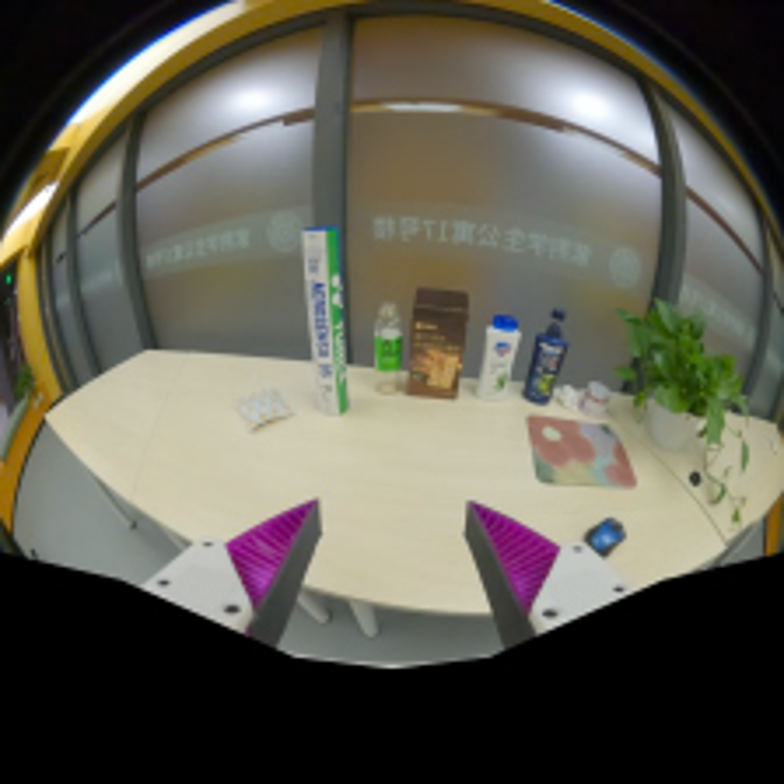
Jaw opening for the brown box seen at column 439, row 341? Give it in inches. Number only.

4.4

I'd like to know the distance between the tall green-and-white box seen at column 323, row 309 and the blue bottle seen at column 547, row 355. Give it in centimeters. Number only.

49.0

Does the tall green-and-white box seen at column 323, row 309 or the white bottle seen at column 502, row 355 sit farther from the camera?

white bottle

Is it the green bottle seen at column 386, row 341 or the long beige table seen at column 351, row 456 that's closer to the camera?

long beige table

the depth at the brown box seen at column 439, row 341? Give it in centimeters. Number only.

64.0

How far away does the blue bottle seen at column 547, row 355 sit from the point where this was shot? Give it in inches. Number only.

24.8

